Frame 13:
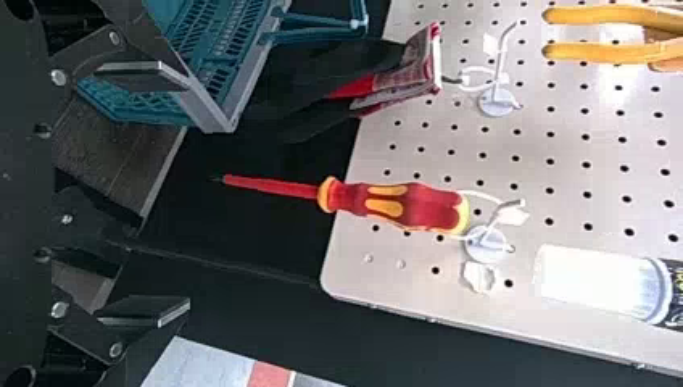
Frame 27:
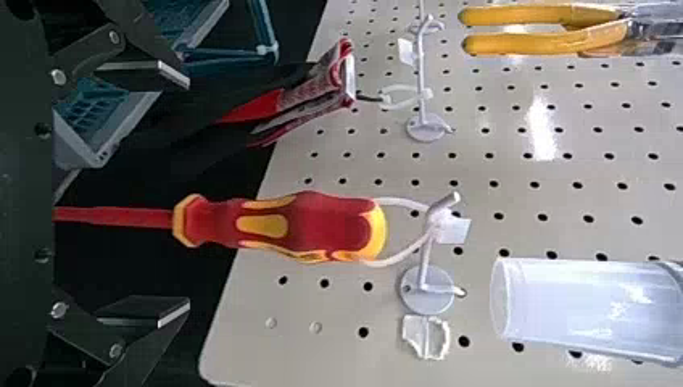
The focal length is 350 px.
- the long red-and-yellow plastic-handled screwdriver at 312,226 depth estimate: 0.148 m
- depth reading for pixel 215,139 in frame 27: 0.277 m
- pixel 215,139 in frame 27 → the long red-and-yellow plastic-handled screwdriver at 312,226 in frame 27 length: 0.167 m
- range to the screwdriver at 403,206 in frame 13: 0.226 m
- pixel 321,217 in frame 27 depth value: 0.149 m
